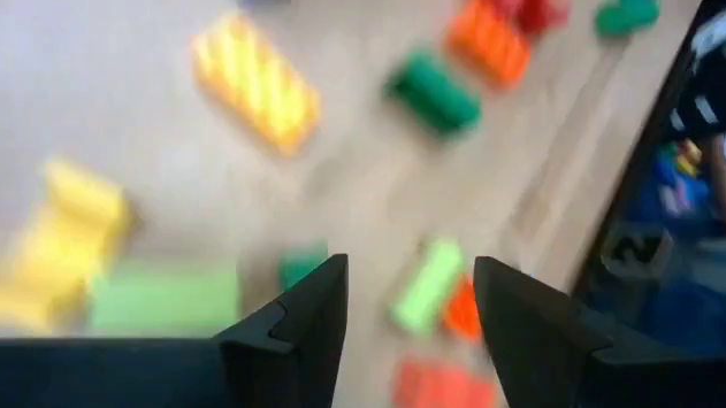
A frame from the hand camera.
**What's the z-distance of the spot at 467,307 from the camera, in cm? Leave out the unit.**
24.7

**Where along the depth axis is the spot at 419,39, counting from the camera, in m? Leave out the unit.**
0.278

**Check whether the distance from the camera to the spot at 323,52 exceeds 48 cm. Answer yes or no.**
no

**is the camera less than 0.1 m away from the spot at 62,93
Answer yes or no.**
no

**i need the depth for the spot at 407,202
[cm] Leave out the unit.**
26.1

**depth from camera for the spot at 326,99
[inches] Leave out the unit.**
9.5

